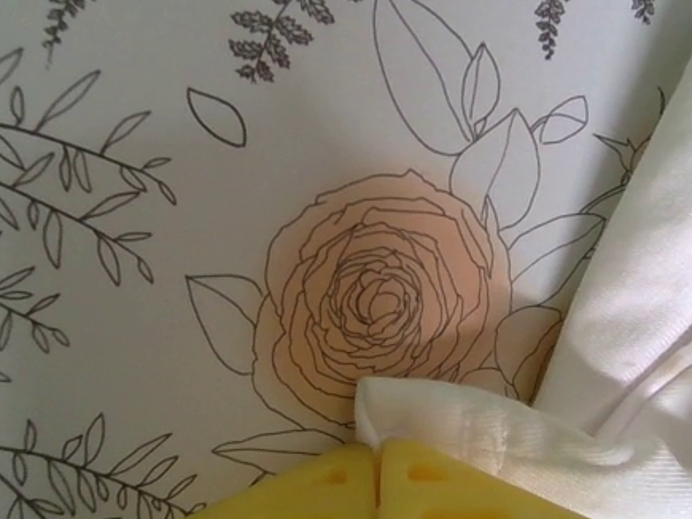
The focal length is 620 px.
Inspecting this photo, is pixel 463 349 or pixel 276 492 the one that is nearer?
pixel 276 492

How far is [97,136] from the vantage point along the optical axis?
0.242 feet

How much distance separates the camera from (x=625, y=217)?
9.6 centimetres

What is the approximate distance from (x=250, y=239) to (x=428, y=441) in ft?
0.131

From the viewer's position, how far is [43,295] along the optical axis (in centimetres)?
7.5

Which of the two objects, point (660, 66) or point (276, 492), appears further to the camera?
point (660, 66)

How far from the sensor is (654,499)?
0.098 metres

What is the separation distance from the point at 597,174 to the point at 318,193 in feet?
0.155

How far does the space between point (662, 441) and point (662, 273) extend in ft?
0.093

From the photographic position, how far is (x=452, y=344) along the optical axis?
97 mm

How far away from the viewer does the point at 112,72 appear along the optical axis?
7.3 cm

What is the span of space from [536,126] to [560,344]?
0.035 metres

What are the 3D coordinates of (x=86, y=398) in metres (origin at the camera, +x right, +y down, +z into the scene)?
(-0.033, 0.018, 0.080)

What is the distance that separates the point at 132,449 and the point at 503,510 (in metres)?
0.048

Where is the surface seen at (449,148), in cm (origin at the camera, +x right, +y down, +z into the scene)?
(1.5, -1.6, 8.9)

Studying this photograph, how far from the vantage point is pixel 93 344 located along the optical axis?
79 millimetres

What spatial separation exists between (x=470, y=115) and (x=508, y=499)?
0.052m

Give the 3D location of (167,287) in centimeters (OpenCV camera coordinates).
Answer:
(-2.3, 0.4, 8.0)

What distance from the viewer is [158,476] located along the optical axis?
8.5cm

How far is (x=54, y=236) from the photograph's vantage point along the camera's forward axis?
74 mm
